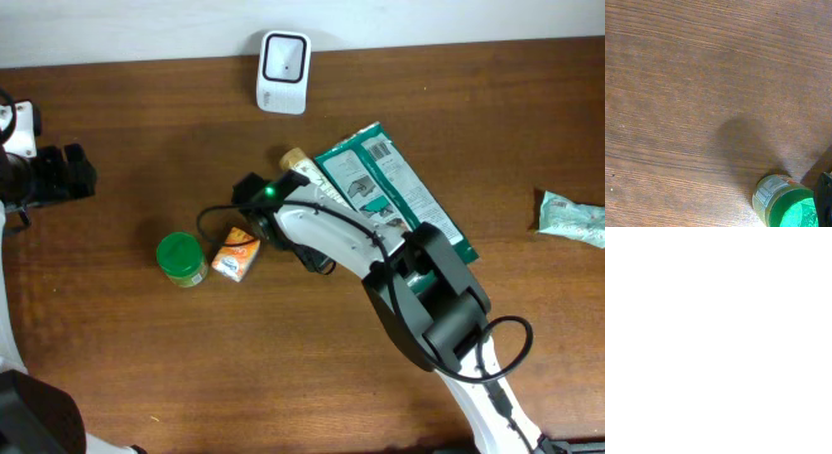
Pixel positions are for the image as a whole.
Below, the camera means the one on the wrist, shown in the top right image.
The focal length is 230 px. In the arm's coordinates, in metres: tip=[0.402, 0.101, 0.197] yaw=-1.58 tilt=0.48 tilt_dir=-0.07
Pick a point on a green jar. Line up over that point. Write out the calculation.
Green jar: at (792, 211)
Going straight down, the gripper lands at: (681, 140)
Error right in the image: about 0.109 m
Error up in the image: about -0.060 m
Image right, in the arm's axes = (cos(yaw), sin(yaw)) = (cos(-1.58), sin(-1.58)) = (-0.009, -1.000)
Image up, in the arm's axes = (-sin(yaw), cos(yaw)) = (1.000, -0.009)
Move = error right * image right + error up * image up = 0.109 * (-0.009, -1.000) + (-0.060) * (1.000, -0.009) = (-0.061, -0.108) m
Goal = tip + move = (0.402, 0.101) + (-0.061, -0.108) = (0.341, -0.007) m
Length of the move = sqrt((-0.061)^2 + (-0.108)^2) = 0.124 m
Lined up to begin with (within 0.02 m)? 0.124 >= 0.02, so no
